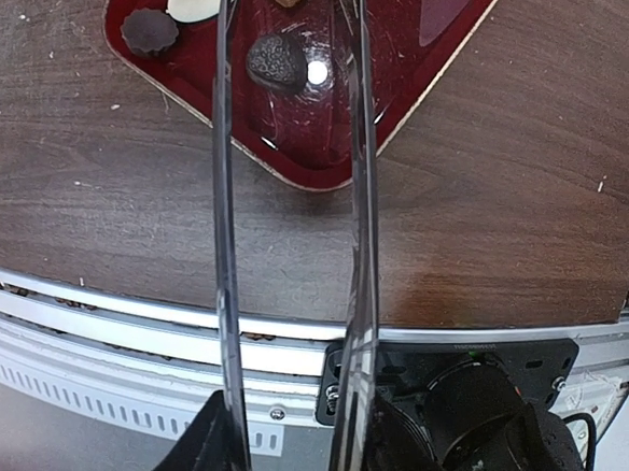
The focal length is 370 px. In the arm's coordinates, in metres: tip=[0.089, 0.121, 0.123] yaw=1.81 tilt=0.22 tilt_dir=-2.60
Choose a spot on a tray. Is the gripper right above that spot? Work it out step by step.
Tray: at (424, 57)
Going straight down, the gripper lands at: (308, 263)
Gap right in the image ≈ 0.064 m
Gap up in the image ≈ 0.116 m
Image right, in the arm's axes = (cos(yaw), sin(yaw)) = (cos(1.81), sin(1.81)) = (-0.237, 0.972)
Image up, in the arm's axes = (-sin(yaw), cos(yaw)) = (-0.972, -0.237)
Move = gap right × image right + gap up × image up = 0.064 × (-0.237, 0.972) + 0.116 × (-0.972, -0.237) = (-0.128, 0.035) m
Goal = tip + move = (0.089, 0.121) + (-0.128, 0.035) = (-0.039, 0.156) m
Distance to move = √((-0.128)² + 0.035²) = 0.133 m
Lined up (within 0.02 m)? 0.133 ≥ 0.02, so no
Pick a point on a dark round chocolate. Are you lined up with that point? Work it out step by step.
Dark round chocolate: at (278, 63)
Going straight down, the gripper lands at: (308, 263)
Gap right in the image ≈ -0.012 m
Gap up in the image ≈ 0.108 m
Image right, in the arm's axes = (cos(yaw), sin(yaw)) = (cos(1.81), sin(1.81)) = (-0.237, 0.972)
Image up, in the arm's axes = (-sin(yaw), cos(yaw)) = (-0.972, -0.237)
Move = gap right × image right + gap up × image up = -0.012 × (-0.237, 0.972) + 0.108 × (-0.972, -0.237) = (-0.102, -0.037) m
Goal = tip + move = (0.089, 0.121) + (-0.102, -0.037) = (-0.013, 0.084) m
Distance to move = √((-0.102)² + (-0.037)²) = 0.109 m
Lined up (within 0.02 m)? 0.109 ≥ 0.02, so no
